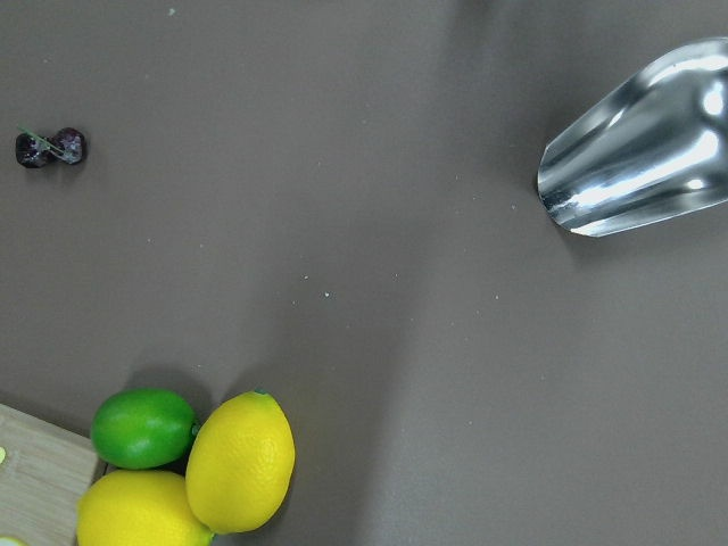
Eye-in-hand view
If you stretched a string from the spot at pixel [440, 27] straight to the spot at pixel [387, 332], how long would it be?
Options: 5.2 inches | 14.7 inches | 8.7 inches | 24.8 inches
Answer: 8.7 inches
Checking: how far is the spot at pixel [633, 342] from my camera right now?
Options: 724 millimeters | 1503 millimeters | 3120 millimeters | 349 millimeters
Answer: 349 millimeters
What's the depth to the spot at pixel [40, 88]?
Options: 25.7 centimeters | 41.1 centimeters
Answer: 41.1 centimeters
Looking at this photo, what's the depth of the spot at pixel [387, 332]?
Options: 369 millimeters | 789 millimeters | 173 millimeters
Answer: 369 millimeters
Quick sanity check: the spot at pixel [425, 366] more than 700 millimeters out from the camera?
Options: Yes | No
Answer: No
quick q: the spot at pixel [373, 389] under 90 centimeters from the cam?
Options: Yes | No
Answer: Yes
